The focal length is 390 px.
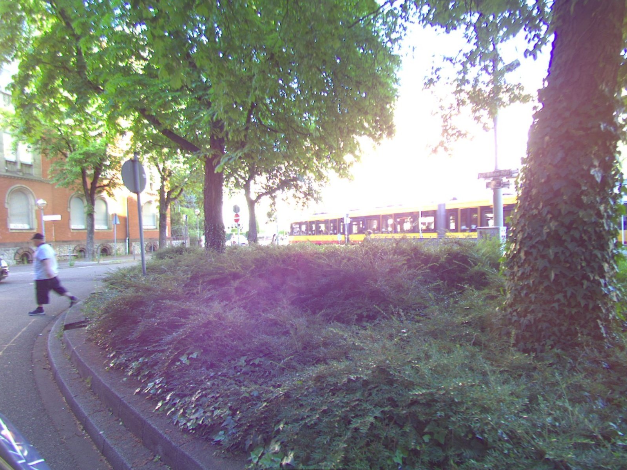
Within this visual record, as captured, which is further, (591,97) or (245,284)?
(245,284)

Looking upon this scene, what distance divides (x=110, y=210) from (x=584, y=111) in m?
33.5

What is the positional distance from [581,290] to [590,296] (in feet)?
0.25

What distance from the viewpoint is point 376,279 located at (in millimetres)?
5005

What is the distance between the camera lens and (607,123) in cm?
288

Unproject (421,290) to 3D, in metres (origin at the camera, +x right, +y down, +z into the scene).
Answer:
(1.37, 0.68, 4.93)

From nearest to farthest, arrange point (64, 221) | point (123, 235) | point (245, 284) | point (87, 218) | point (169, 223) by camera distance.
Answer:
point (245, 284)
point (64, 221)
point (87, 218)
point (123, 235)
point (169, 223)

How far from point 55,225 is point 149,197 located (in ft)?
28.8

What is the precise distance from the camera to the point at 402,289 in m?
5.03

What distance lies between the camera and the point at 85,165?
2226 centimetres

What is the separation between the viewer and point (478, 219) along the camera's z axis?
2457cm

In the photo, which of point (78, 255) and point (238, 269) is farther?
point (78, 255)

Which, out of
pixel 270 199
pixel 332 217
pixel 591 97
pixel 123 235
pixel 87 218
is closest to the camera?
pixel 591 97

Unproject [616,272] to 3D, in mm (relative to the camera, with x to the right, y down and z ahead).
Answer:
(2308, 276, 2970)

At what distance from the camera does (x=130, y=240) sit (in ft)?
107

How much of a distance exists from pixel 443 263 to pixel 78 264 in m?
24.4

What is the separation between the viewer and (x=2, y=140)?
23.0 metres

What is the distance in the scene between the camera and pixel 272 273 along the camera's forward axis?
5807mm

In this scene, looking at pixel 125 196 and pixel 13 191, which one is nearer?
pixel 13 191

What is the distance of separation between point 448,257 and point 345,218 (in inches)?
1138

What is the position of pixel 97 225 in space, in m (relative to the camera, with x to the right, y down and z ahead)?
(-16.66, -0.70, 30.22)

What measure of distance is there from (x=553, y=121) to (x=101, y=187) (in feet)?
108

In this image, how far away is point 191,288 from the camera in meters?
5.37
